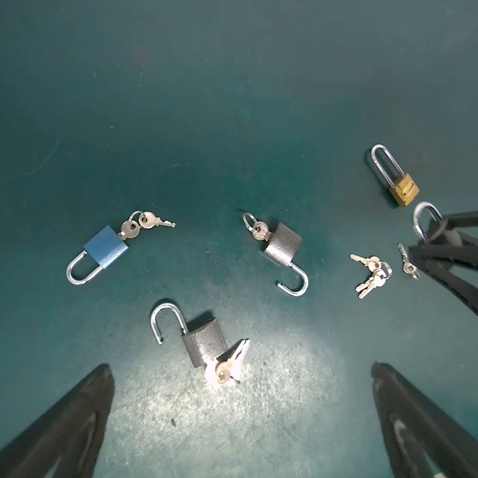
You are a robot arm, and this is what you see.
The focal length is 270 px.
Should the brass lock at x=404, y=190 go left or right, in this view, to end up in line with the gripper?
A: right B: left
B
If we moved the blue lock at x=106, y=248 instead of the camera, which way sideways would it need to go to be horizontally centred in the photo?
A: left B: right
B
